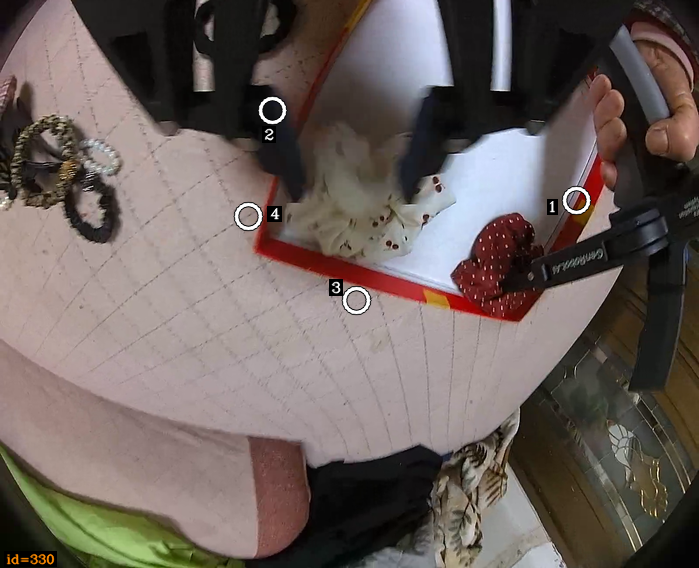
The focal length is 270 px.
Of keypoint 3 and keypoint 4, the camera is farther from keypoint 3.
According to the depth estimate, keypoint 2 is 6 cm from the camera.
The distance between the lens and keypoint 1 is 20 cm.
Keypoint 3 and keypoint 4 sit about 10 cm from each other.
